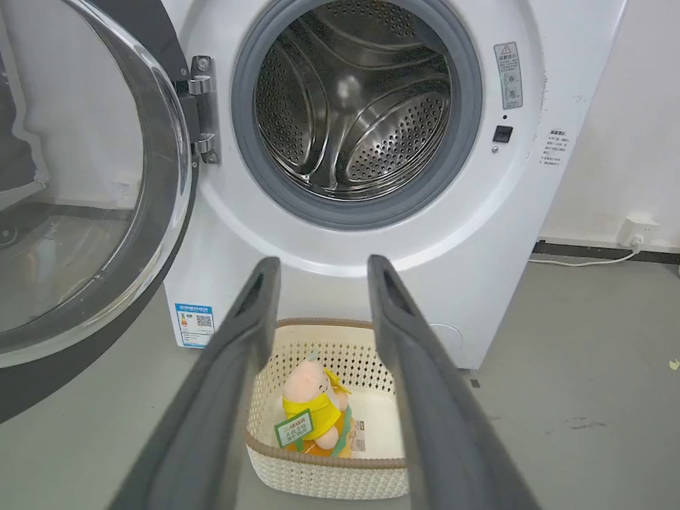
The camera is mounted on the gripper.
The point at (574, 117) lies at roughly 0.441 metres from the camera.
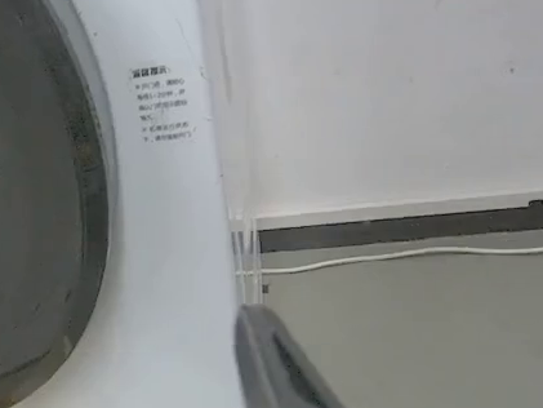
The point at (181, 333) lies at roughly 0.466 metres from the camera.
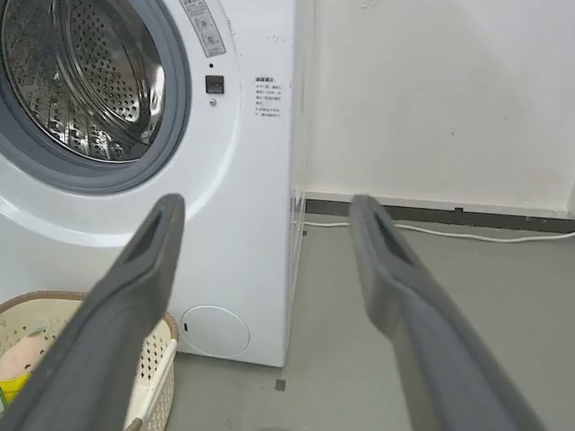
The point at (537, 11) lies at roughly 0.845 metres from the camera.
